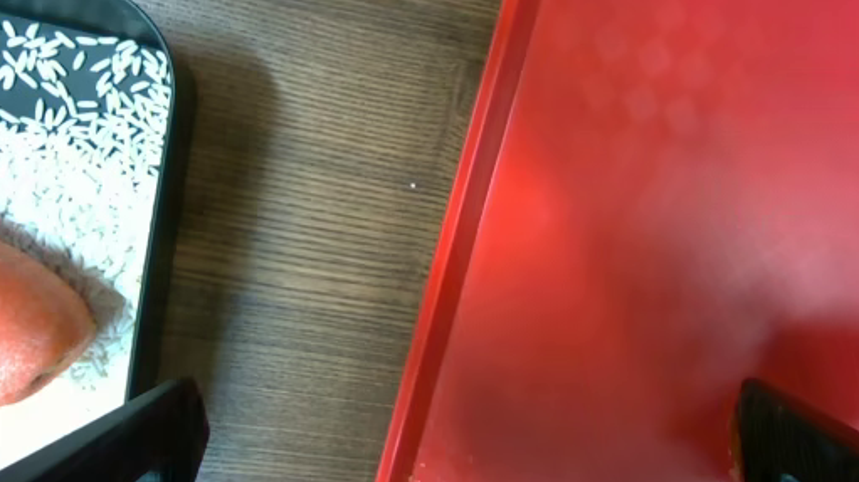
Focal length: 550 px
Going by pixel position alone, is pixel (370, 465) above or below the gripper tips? Pixel (370, 465) appears below the gripper tips in the photo.
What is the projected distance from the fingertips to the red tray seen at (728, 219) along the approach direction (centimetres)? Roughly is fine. It's 12 cm.
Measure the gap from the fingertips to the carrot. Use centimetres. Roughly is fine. Looks like 13 cm.
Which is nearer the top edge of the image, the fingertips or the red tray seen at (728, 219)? The red tray seen at (728, 219) is nearer the top of the image than the fingertips.
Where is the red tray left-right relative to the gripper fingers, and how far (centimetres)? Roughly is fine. It comes to 10 cm to the right.
